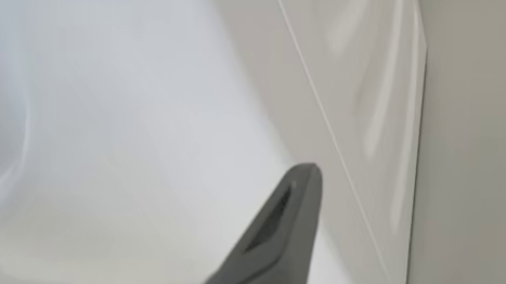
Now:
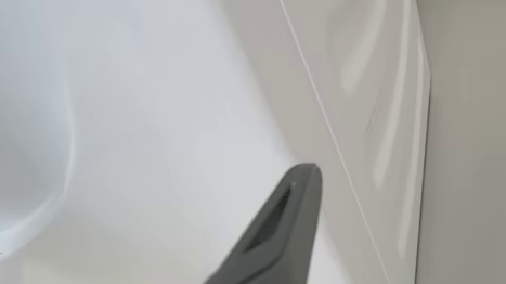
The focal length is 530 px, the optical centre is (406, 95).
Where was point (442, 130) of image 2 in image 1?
[438, 102]
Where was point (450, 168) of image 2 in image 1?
[446, 140]
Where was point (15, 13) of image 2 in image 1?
out of view
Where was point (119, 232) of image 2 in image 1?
[88, 204]
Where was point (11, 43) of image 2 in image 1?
out of view
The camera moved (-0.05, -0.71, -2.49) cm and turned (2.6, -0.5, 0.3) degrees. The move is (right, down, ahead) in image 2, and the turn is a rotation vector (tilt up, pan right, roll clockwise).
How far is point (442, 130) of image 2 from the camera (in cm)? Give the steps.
In image 1: (438, 102)
Lens distortion: small
Corrected for the turn = (438, 102) rotated by (-2.6, 0.5, -0.3) degrees = (443, 126)
Disparity in y = 126 - 130 = -4 px, too small to triangulate
Estimated depth: about 64.8 cm
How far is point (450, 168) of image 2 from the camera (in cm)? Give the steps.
In image 1: (446, 140)
Lens distortion: small
Corrected for the turn = (446, 140) rotated by (-2.6, 0.5, -0.3) degrees = (451, 164)
Disparity in y = 164 - 168 = -4 px, too small to triangulate
Estimated depth: about 60.1 cm
